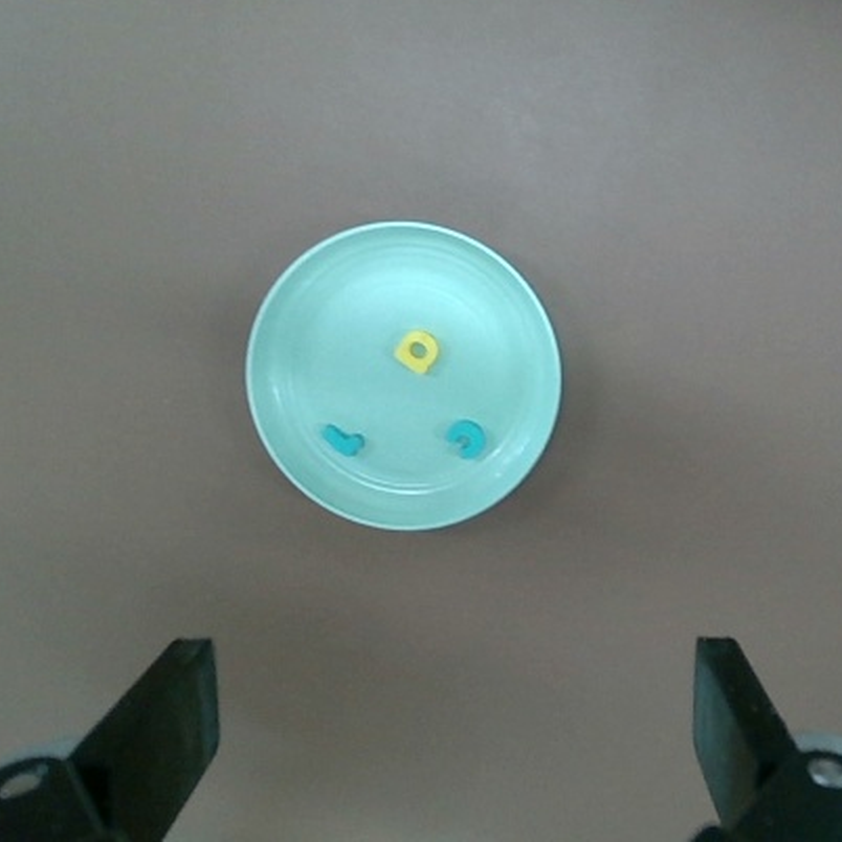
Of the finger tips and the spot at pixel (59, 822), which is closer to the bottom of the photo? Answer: The spot at pixel (59, 822) is closer to the bottom edge than the finger tips.
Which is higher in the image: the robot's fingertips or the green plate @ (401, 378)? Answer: In the image, the green plate @ (401, 378) appears higher than the robot's fingertips.
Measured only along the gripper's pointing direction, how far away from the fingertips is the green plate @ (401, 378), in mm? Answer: Around 367 mm forward.
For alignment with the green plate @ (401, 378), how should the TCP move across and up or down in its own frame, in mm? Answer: You'd go 61 mm left and 11 mm up.
